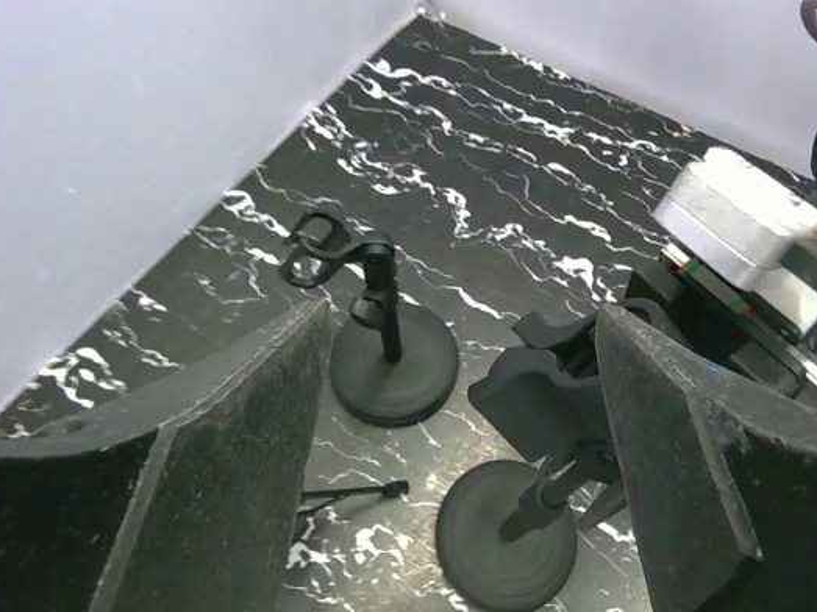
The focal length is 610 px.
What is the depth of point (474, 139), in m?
0.710
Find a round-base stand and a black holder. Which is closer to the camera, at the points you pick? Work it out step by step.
Round-base stand: pixel (503, 576), depth: about 46.1 cm
Black holder: pixel (396, 358), depth: about 52.7 cm
Comparison: 46.1 < 52.7
Closer to the camera: round-base stand
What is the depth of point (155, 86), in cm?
51.0
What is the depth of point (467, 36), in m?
0.813
